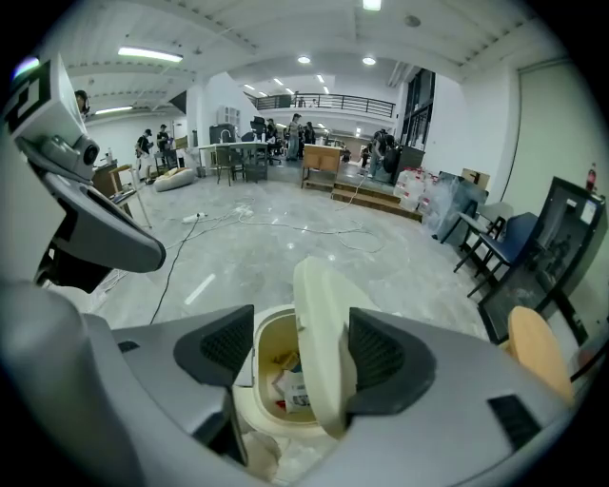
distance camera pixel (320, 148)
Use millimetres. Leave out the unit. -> 2055
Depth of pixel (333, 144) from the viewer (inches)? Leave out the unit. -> 89.4
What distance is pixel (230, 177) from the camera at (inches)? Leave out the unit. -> 119.0
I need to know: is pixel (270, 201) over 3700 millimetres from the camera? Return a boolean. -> false
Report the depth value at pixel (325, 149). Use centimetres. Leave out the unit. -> 204.1
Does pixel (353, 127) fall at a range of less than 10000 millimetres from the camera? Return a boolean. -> true
